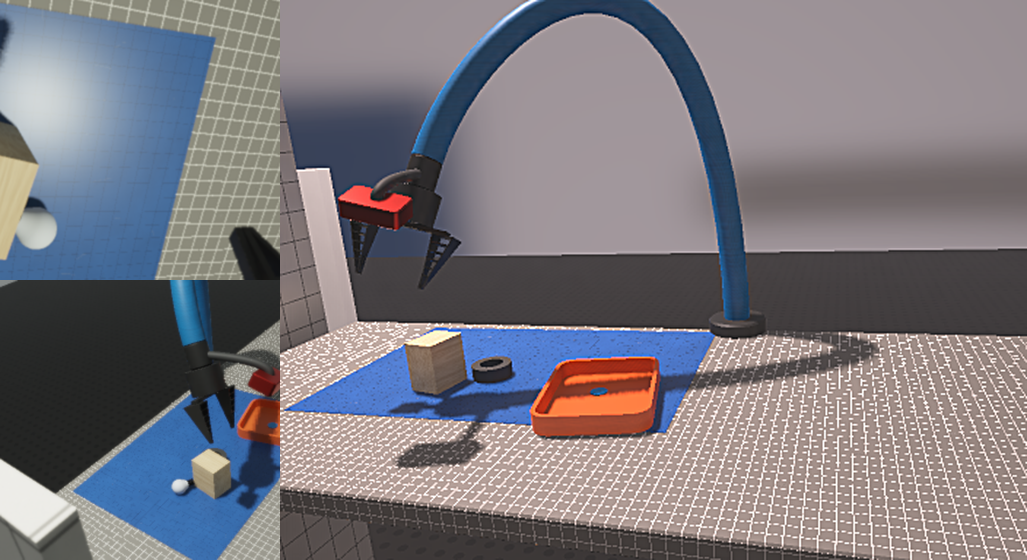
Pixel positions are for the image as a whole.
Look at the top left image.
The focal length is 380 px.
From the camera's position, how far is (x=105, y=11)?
0.247m

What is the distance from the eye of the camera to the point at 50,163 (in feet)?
0.866

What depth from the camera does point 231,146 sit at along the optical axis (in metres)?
0.336

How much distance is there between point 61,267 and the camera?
29.8cm

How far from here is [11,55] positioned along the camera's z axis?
8.94 inches

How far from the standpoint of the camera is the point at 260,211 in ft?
1.238
